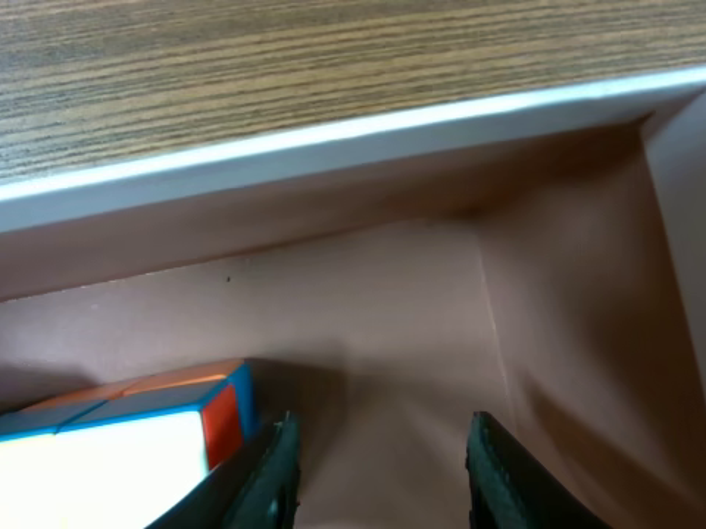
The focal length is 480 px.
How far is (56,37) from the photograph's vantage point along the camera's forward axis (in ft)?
0.450

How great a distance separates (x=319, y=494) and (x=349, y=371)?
0.035 m

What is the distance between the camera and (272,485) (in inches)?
2.98

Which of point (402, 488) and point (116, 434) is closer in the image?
point (116, 434)

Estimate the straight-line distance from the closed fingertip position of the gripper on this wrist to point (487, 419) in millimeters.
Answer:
22

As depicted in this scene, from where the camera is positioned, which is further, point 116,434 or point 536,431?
point 536,431

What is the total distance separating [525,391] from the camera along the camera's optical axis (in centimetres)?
12.8

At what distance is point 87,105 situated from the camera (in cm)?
13.7

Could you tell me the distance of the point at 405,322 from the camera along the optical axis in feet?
0.448

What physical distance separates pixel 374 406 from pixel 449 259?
4.7 centimetres

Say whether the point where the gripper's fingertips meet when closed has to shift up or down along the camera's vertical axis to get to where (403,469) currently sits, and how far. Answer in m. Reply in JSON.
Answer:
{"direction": "down", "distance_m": 0.024}

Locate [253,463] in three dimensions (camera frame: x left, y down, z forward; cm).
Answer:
(1.5, 3.0, 7.2)

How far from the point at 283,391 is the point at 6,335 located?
0.245 ft

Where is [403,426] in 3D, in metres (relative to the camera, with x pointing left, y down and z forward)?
(-0.015, 0.046, 0.135)

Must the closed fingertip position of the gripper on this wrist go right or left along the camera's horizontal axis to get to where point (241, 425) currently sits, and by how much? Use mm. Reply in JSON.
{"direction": "left", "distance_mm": 30}

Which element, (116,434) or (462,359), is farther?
(462,359)

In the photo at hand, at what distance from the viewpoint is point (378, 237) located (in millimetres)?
137

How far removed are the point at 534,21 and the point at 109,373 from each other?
160mm

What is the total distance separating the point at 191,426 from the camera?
0.081 metres

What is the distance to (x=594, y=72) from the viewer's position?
14.3 cm

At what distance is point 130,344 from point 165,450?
0.061 m

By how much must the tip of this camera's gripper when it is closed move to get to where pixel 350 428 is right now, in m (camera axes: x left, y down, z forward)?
(0.006, 0.012, 0.040)

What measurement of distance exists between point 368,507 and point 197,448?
0.072 metres

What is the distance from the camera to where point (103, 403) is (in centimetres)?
10.1

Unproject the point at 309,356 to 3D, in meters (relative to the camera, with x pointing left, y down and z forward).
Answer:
(0.012, 0.026, 0.135)
